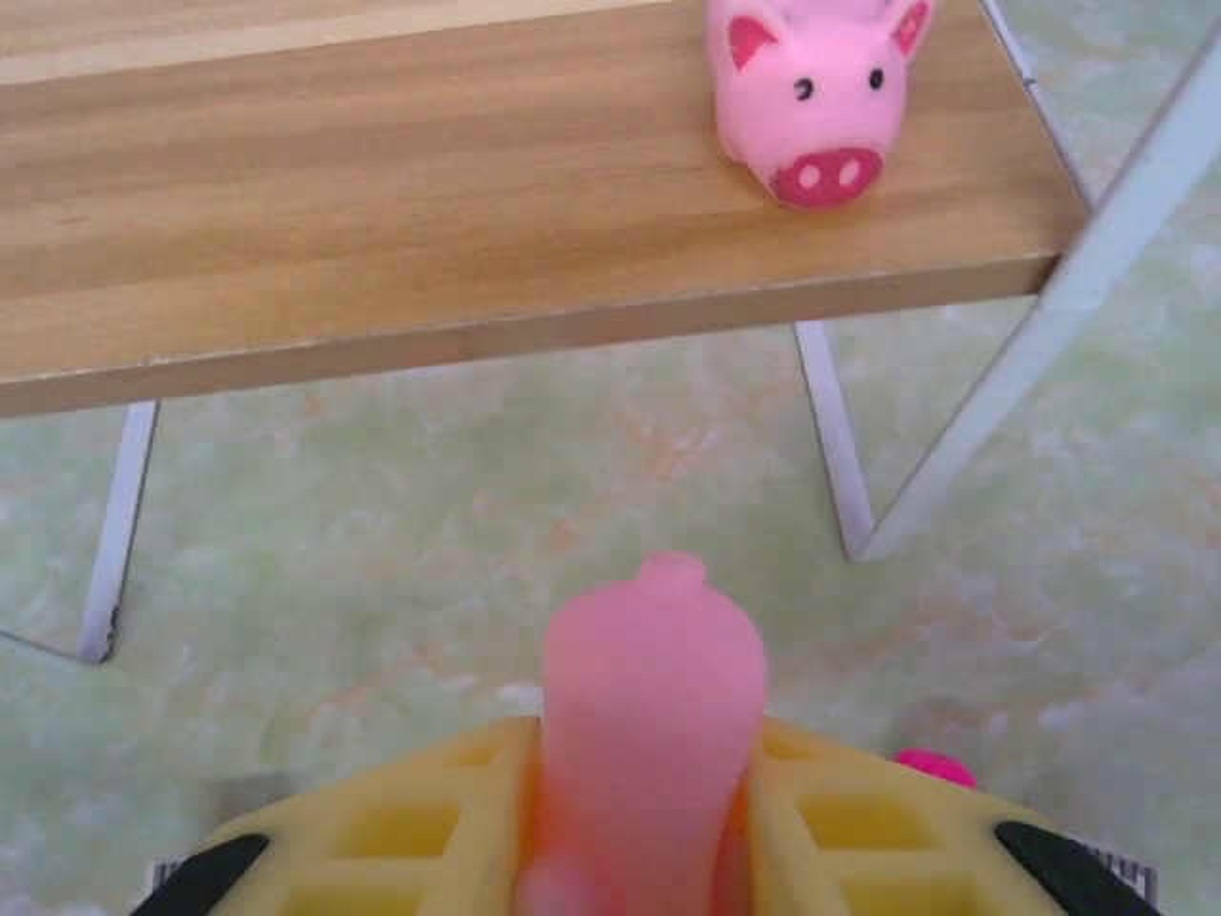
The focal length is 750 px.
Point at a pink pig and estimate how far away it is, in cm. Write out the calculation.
Location: (807, 71)
Opposite edges: (716, 104), (905, 104)
Size in pixels = 905 − 716 = 189 px
Physical size ≈ 3.0 cm
Distance = focal length × physical size / size in pixels = 750 × 3.0 / 189 = 11.9 cm
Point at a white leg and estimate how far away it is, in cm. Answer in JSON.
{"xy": [103, 600], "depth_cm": 27.5}
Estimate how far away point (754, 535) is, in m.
0.27
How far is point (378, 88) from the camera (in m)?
0.15
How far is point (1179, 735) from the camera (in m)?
0.23
